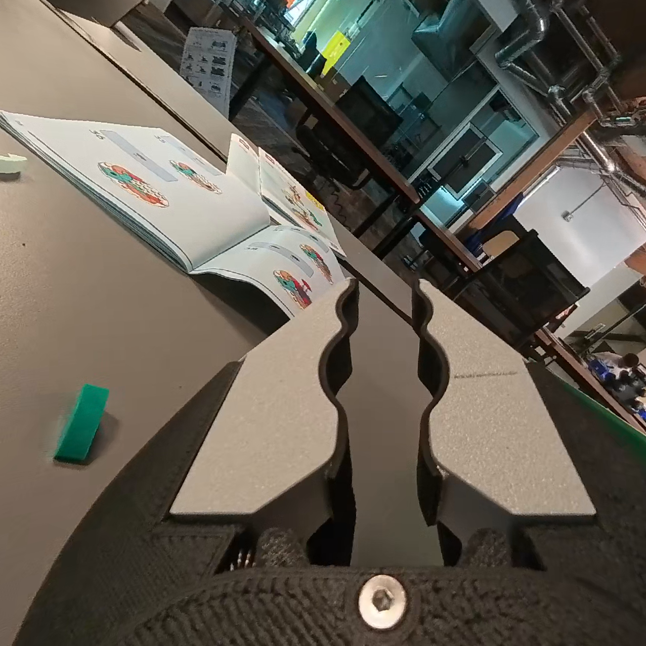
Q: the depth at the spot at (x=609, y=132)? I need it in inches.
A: Around 167.8 inches
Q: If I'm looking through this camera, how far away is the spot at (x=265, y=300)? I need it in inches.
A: Around 12.1 inches
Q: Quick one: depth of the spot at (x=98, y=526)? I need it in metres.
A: Around 0.069 metres
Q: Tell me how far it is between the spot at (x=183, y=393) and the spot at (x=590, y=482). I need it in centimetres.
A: Around 17.0 centimetres
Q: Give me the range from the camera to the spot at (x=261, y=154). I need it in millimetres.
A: Around 567 millimetres
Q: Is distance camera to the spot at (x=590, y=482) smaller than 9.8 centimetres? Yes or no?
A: Yes
